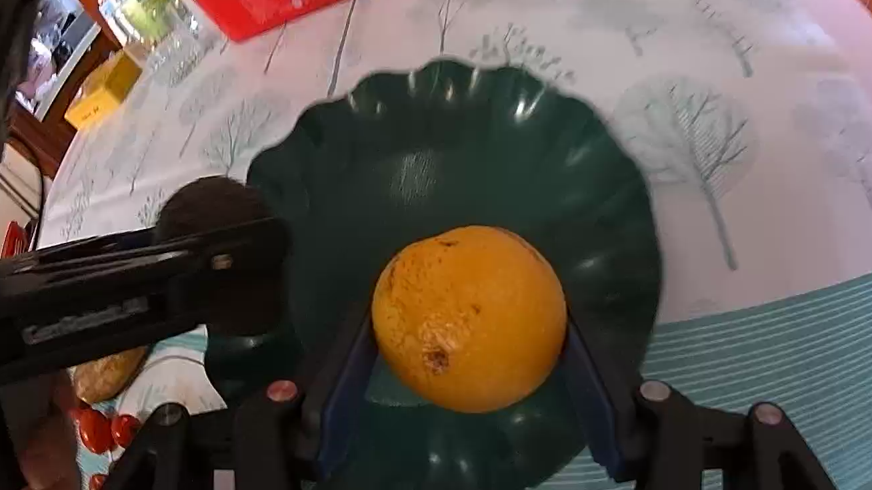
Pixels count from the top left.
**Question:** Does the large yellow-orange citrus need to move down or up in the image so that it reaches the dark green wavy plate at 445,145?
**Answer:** up

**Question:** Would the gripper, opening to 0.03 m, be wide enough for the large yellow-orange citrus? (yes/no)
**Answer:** no

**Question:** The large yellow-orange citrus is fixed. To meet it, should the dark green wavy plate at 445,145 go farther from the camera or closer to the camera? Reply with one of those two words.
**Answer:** closer

